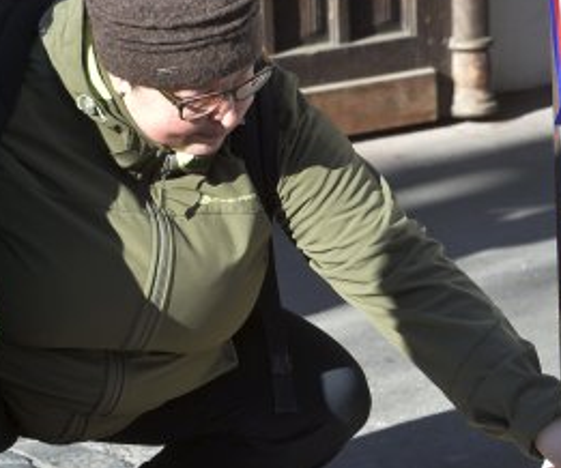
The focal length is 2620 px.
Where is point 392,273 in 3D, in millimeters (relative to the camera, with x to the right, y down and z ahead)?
(179, 64, 4196)

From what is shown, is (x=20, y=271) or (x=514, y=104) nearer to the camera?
(x=20, y=271)

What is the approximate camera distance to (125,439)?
4.48m

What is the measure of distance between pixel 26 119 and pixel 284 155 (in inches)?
16.8

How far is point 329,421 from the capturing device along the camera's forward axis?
447cm

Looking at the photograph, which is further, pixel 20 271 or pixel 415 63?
pixel 415 63

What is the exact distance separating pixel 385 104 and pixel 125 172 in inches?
161

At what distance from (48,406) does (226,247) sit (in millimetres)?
405

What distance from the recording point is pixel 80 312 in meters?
4.08

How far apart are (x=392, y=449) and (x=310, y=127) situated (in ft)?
5.03

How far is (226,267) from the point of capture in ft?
13.5

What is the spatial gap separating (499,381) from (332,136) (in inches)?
19.2

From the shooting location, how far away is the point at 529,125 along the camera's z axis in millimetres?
8275

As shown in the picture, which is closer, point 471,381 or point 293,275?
point 471,381

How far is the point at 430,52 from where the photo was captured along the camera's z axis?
821 cm

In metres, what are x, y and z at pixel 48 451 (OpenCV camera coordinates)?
(-0.50, 0.47, 5.60)

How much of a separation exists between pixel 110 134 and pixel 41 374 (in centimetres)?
44

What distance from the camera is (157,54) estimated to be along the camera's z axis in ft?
12.1

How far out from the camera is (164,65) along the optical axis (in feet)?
12.2

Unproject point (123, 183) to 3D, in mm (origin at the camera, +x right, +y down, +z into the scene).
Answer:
(-243, -78, 4060)

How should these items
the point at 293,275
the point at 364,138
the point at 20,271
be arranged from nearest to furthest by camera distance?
1. the point at 20,271
2. the point at 293,275
3. the point at 364,138

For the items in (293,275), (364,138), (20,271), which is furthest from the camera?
(364,138)

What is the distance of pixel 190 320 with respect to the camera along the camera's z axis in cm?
414
